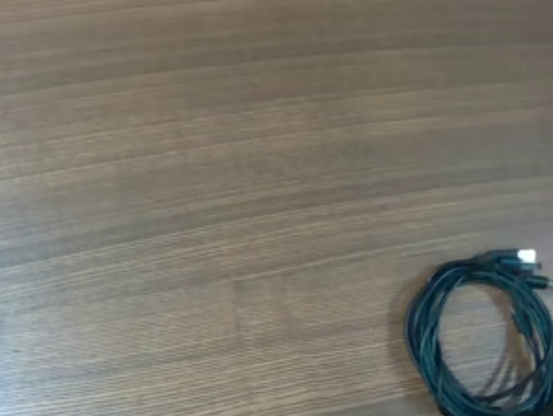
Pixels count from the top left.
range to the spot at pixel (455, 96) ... 0.535 meters
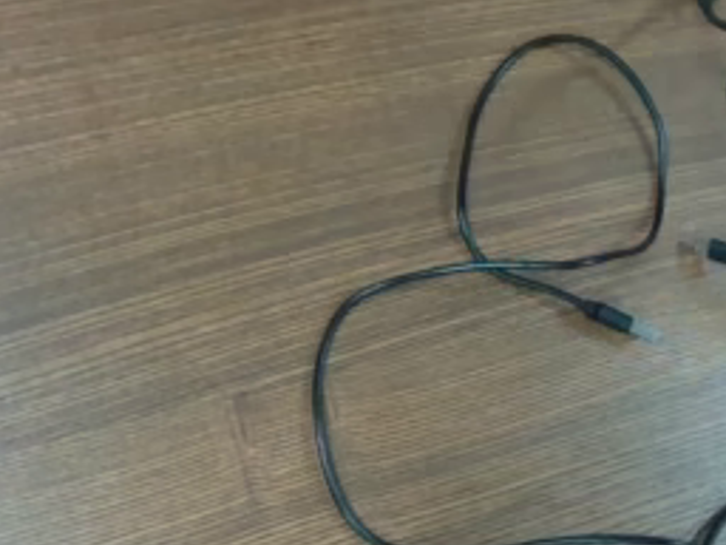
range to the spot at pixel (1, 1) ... 0.366 meters
